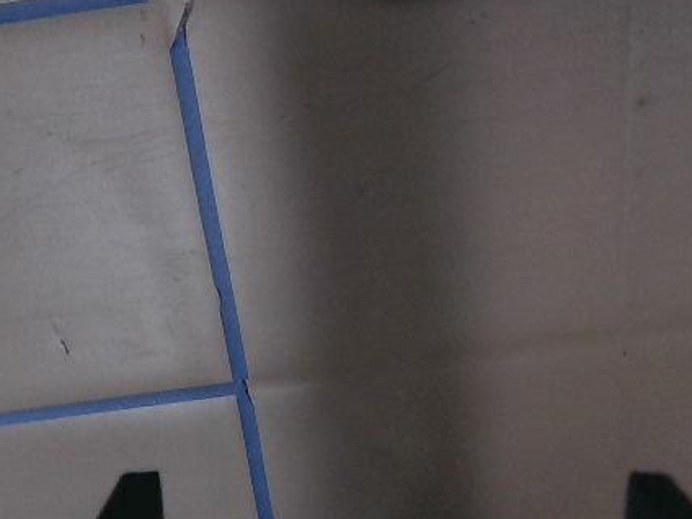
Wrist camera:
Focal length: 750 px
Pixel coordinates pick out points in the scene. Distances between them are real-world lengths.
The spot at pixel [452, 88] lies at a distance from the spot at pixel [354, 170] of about 0.07 m.
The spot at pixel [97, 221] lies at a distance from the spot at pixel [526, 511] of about 0.33 m.
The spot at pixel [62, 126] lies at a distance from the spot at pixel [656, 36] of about 0.32 m.
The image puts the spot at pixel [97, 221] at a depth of 0.41 m.
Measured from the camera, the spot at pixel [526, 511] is 0.50 m away.
